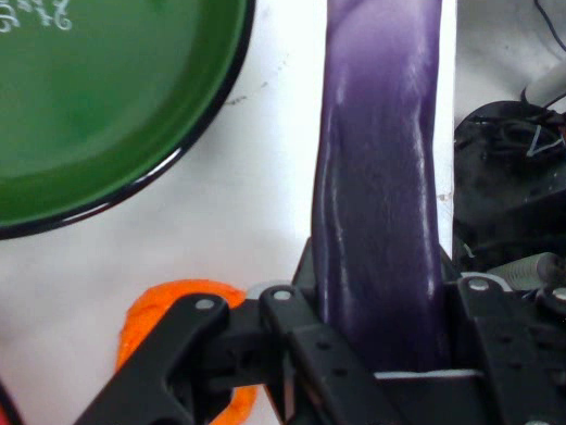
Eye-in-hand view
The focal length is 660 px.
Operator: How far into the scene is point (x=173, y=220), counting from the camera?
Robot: 29.9 cm.
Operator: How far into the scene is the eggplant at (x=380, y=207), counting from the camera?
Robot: 15.9 cm.
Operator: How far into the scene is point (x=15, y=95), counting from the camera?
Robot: 29.0 cm.
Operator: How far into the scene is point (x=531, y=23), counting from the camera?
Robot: 139.9 cm.
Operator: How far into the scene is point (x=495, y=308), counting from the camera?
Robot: 13.9 cm.
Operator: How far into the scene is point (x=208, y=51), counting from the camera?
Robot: 29.1 cm.
